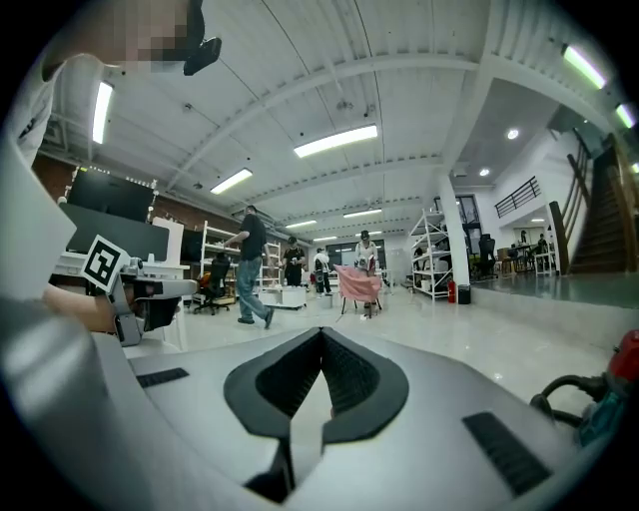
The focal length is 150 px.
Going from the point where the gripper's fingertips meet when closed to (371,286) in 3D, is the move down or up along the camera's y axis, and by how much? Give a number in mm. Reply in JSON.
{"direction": "down", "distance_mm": 447}

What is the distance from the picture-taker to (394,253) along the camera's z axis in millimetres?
5231

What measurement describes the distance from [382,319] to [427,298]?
1.919 meters

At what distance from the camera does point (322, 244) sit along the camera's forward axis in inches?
227.67

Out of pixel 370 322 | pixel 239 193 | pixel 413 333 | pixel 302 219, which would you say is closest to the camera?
pixel 413 333

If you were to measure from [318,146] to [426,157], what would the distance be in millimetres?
2322

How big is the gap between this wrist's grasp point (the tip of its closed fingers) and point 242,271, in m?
1.980

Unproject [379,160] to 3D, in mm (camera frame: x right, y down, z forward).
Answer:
(1173, -1930, 2691)

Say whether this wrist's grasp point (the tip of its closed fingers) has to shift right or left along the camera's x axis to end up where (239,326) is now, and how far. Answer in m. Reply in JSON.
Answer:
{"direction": "left", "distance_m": 1.144}

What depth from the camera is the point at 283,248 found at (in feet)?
18.454

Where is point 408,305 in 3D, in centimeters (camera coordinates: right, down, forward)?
(168.5, 101.2, 263.3)

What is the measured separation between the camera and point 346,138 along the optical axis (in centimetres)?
173.9

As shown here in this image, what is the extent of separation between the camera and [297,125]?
1.879m

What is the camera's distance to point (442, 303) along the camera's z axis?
7.870ft

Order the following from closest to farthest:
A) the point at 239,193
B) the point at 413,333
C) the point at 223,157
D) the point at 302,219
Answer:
the point at 413,333 → the point at 223,157 → the point at 239,193 → the point at 302,219

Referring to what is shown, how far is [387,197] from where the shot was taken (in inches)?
166.30

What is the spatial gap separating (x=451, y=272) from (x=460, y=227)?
1042 millimetres

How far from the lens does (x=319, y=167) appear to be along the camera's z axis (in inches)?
115.74

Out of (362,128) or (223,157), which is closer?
(362,128)

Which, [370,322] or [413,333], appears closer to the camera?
[413,333]

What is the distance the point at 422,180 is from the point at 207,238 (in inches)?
234.25

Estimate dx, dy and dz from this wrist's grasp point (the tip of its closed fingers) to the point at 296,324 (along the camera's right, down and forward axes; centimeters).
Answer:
(-36.8, 94.5, 189.1)

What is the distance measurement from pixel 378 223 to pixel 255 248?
4609 millimetres

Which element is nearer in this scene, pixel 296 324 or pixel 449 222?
pixel 296 324

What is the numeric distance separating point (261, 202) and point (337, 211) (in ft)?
8.226

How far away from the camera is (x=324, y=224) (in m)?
5.417

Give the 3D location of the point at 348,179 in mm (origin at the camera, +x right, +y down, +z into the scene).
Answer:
(581, -1660, 3103)
